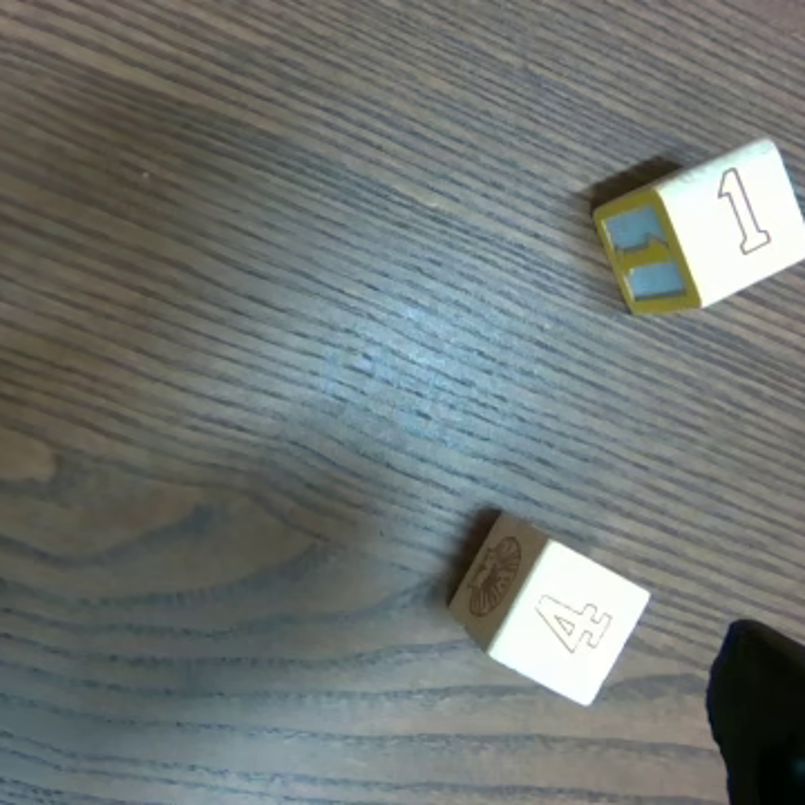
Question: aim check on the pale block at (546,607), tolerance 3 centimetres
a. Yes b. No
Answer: b

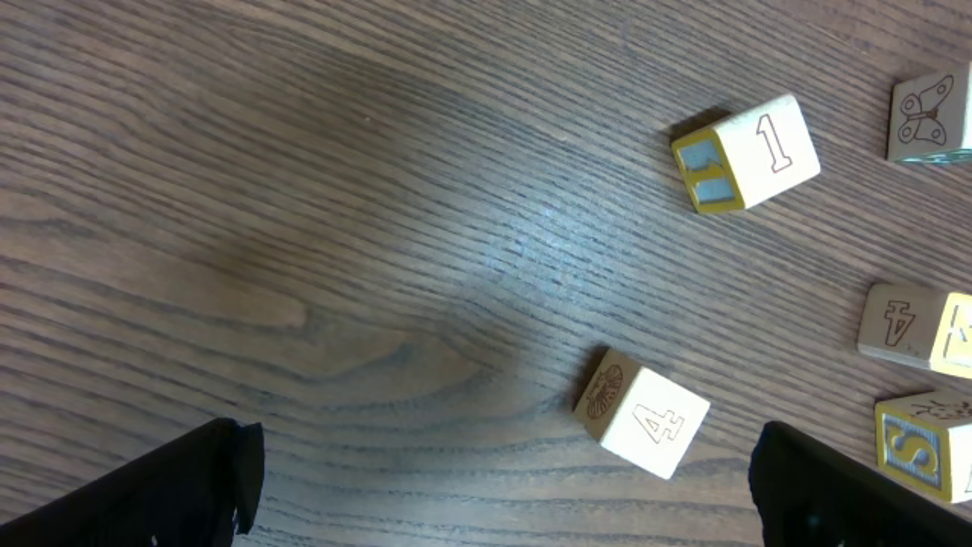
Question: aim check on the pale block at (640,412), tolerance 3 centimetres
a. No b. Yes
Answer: a

